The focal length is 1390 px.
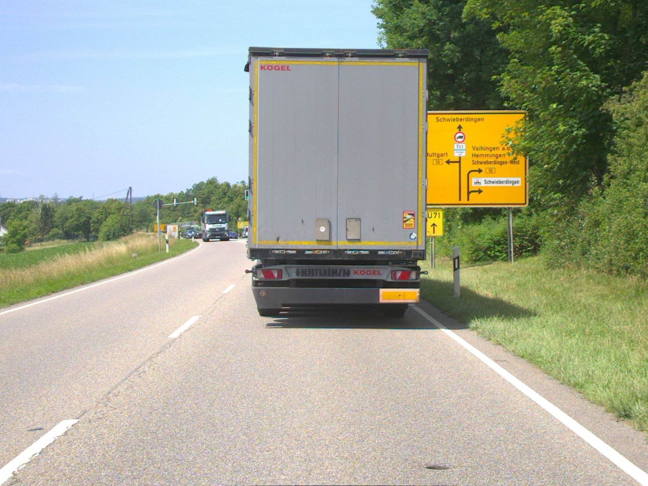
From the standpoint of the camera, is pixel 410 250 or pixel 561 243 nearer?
pixel 410 250

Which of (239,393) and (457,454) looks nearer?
(457,454)

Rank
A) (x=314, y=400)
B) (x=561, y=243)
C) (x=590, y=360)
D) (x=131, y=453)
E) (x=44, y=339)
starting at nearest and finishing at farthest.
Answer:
(x=131, y=453) < (x=314, y=400) < (x=590, y=360) < (x=44, y=339) < (x=561, y=243)

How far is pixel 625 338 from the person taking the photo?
57.5ft

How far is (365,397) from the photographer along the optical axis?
12229mm

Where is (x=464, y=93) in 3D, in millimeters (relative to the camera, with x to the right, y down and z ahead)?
(5126, -5428, 50584)

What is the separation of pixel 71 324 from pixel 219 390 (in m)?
9.65

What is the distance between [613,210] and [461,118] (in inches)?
512

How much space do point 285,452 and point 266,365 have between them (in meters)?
5.63

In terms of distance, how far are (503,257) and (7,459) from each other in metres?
37.8

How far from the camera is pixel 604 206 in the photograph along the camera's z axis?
33431mm

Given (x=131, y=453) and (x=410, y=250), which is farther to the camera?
(x=410, y=250)

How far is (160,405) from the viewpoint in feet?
38.1

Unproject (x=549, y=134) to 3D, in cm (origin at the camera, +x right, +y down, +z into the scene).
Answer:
(573, -275, 3524)

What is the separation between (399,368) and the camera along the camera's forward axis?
1476 centimetres

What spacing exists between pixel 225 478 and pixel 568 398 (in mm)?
4917

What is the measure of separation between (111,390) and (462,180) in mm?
32023

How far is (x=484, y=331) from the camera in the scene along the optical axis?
779 inches

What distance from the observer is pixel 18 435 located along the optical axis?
10.1 metres

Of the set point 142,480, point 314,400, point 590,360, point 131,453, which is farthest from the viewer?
point 590,360

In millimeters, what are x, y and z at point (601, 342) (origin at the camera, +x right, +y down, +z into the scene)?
(3446, 1218, 17201)

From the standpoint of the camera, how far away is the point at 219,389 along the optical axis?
12830mm

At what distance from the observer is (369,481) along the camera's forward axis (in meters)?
8.26
